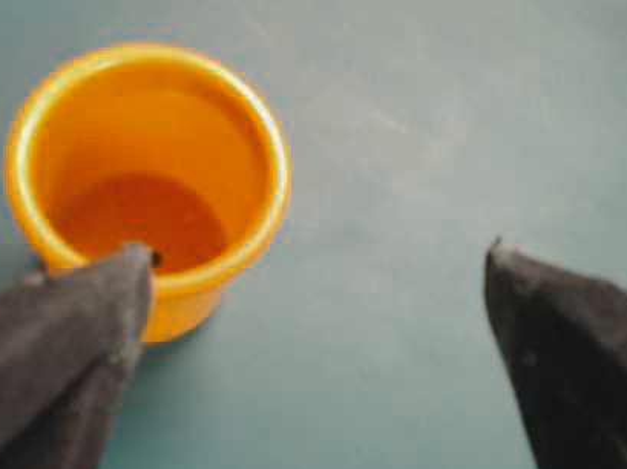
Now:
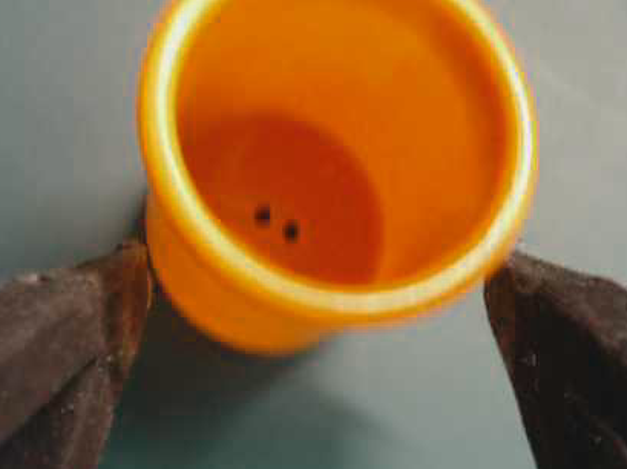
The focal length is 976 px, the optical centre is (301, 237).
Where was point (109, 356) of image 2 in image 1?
on the gripper
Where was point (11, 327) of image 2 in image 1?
on the gripper
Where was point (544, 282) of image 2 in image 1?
on the gripper
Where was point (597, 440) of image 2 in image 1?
on the gripper
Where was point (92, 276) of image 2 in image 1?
on the gripper
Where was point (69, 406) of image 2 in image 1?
on the gripper
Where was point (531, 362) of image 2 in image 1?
on the gripper
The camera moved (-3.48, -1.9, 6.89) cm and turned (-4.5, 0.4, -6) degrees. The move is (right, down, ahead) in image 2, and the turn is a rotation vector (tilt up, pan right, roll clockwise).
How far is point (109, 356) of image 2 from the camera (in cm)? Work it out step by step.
Match in image 1: it moves with the camera, so can't triangulate
Depth ≈ 14.5 cm
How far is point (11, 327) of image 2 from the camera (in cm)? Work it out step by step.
Match in image 1: it moves with the camera, so can't triangulate
Depth ≈ 11.8 cm
